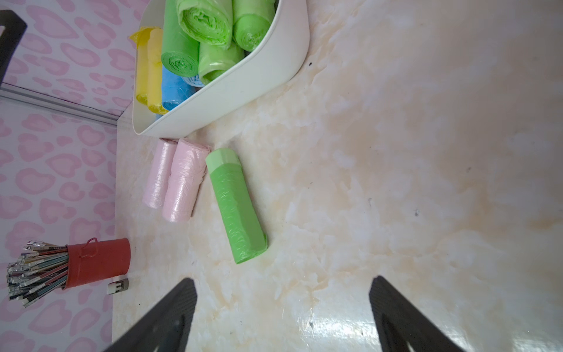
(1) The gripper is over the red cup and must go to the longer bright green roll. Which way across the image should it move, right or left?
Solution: right
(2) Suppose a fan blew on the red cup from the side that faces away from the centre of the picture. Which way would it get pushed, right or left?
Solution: right
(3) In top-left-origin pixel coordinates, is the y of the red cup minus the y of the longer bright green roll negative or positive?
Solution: positive
